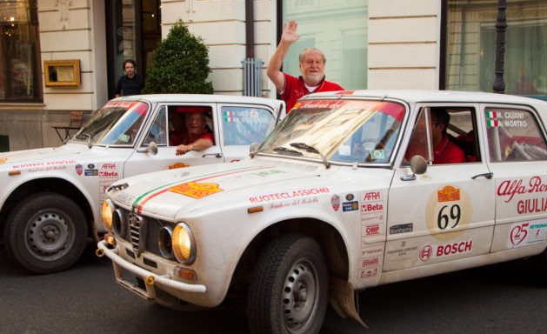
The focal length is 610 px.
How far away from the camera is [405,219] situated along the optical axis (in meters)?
4.25

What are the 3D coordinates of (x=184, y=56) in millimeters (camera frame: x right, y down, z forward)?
(-1745, -2165, 12019)

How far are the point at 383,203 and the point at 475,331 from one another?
3.77 feet

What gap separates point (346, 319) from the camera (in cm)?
462

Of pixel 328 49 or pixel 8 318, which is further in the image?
pixel 328 49

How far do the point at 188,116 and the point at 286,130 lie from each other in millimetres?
1943

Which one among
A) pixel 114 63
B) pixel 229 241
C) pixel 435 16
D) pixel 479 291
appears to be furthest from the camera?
pixel 114 63

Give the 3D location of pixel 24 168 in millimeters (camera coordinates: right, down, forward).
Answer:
(-2291, 12, 5648)

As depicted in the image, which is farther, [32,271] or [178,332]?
[32,271]

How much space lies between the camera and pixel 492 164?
4.78 meters

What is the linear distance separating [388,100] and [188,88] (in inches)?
307

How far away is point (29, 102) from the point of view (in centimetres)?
1558

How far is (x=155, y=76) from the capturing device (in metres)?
12.0

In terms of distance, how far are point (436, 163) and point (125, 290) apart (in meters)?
2.85

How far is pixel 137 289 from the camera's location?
403 centimetres

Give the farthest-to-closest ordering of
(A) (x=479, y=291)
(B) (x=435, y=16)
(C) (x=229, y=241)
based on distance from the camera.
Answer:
(B) (x=435, y=16) > (A) (x=479, y=291) > (C) (x=229, y=241)

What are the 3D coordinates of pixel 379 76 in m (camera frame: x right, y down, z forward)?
(2.02, -1.71, 11.57)

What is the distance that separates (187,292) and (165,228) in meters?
0.41

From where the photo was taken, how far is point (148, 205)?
3.84m

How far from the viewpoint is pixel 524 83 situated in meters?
11.2

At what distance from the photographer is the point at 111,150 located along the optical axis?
618 cm

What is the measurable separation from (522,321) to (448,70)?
8003mm

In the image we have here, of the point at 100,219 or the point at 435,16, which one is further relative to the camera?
the point at 435,16
